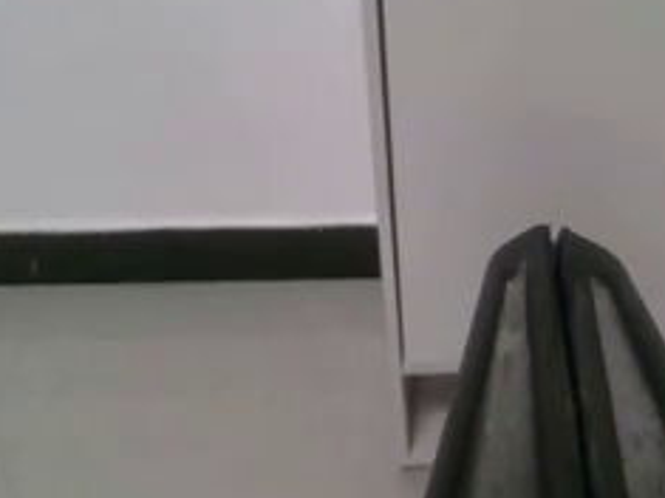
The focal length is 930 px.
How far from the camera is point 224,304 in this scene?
3.396 feet

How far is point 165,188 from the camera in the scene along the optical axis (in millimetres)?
997

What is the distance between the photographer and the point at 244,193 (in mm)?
993

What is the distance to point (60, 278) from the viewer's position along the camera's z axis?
106.7 cm

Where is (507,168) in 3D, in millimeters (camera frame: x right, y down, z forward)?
(117, -54, 613)

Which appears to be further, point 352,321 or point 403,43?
point 352,321

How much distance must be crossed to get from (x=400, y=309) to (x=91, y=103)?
0.411 metres

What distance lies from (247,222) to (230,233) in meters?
0.021

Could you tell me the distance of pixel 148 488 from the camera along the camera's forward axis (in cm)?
87.8

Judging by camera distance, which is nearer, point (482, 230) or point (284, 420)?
point (482, 230)

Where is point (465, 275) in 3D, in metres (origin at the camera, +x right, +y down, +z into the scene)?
(0.097, 0.019, 0.670)

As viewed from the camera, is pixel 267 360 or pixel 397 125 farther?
pixel 267 360

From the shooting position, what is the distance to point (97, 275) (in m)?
1.060

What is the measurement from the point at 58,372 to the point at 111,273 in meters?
0.127

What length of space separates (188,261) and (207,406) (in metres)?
0.178

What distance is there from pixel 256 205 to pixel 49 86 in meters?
0.224

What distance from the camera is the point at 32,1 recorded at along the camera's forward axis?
873 mm

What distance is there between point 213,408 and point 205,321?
11.8cm

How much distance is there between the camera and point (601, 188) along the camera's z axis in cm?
62.3

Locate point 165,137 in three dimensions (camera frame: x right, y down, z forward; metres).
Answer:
(-0.160, -0.109, 0.955)

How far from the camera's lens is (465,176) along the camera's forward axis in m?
0.617
